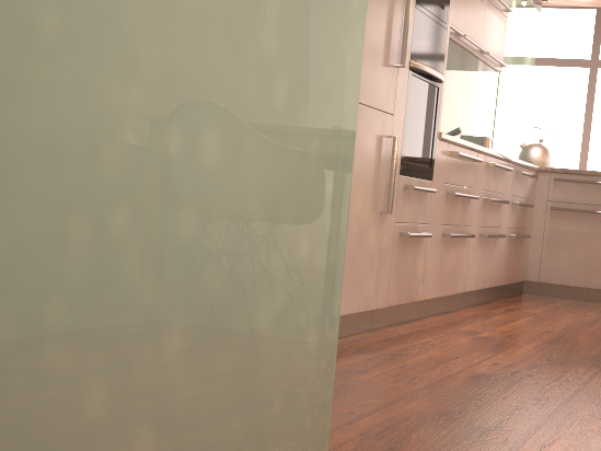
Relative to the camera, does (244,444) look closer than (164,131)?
No

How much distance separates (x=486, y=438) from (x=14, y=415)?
1.60 m

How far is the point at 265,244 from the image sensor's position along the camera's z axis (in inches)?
48.1

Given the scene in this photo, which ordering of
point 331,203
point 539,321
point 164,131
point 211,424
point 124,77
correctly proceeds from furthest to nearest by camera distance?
1. point 539,321
2. point 331,203
3. point 211,424
4. point 164,131
5. point 124,77

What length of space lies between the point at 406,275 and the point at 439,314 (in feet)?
2.03

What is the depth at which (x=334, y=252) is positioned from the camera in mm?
1421

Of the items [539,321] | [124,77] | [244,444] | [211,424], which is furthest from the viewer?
[539,321]

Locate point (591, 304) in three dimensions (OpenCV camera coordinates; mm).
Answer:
(1933, 523, 6262)

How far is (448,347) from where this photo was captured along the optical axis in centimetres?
372

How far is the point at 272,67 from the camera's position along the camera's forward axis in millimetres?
1199

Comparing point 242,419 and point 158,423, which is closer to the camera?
point 158,423

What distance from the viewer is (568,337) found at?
4.36 metres

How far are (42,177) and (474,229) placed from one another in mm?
4634

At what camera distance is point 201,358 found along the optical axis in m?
1.11

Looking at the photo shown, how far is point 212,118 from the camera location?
3.56ft

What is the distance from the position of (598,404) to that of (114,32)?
225 centimetres

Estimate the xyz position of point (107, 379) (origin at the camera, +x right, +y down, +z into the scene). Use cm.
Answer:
(-19, 15, 95)

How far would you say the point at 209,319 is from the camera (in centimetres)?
111

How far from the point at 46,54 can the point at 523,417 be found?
197 cm

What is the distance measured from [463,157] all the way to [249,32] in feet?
12.5

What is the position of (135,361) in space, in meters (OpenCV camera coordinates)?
(-0.17, 0.14, 0.99)

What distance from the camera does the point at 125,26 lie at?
3.06ft

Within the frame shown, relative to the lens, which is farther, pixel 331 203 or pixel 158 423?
pixel 331 203
